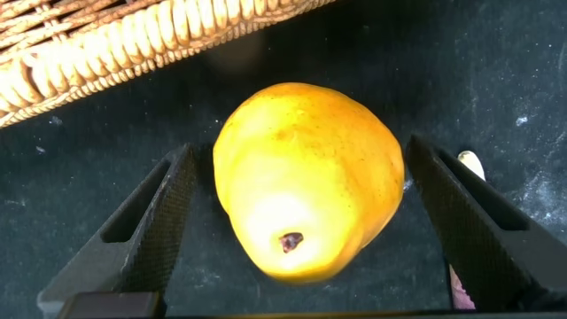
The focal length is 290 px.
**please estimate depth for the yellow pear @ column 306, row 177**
6 centimetres

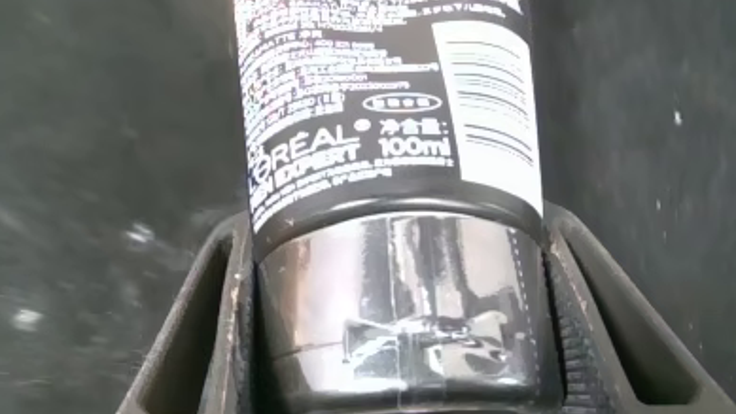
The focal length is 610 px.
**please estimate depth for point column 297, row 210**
9 centimetres

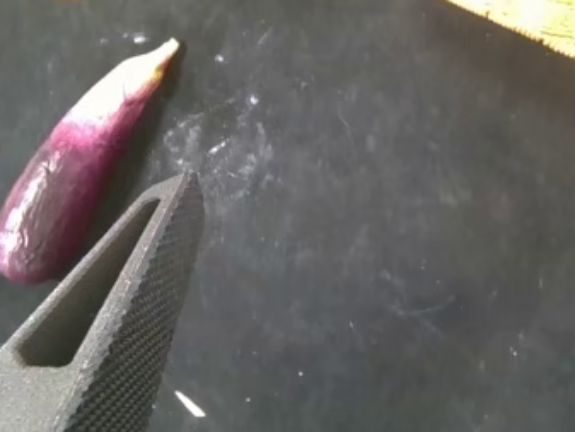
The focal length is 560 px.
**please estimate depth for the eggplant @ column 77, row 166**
35 centimetres

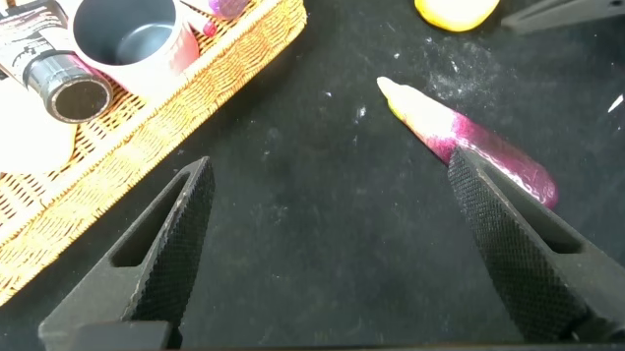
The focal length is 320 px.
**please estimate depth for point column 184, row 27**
25 centimetres

